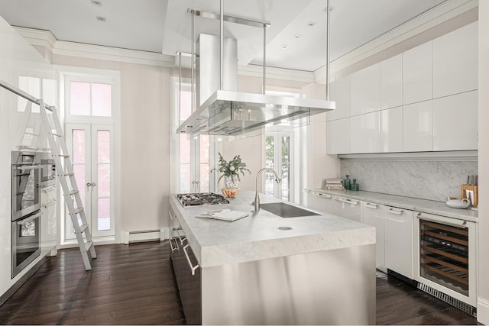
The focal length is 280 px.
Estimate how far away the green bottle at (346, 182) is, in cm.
456.2
